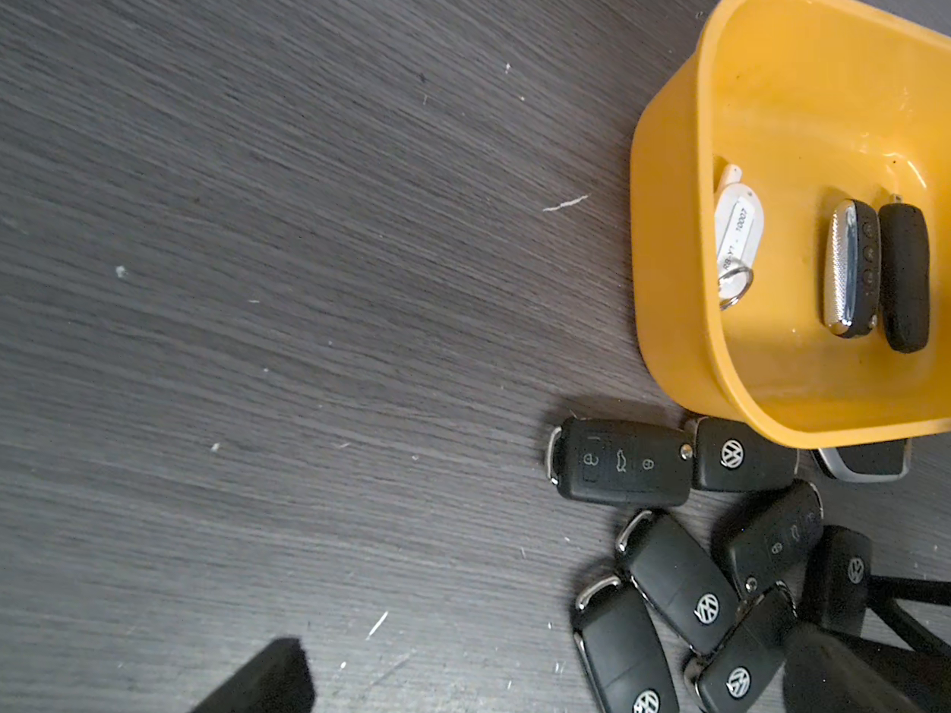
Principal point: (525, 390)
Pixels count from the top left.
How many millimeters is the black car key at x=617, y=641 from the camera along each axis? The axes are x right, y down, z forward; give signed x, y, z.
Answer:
(32, 100, 211)
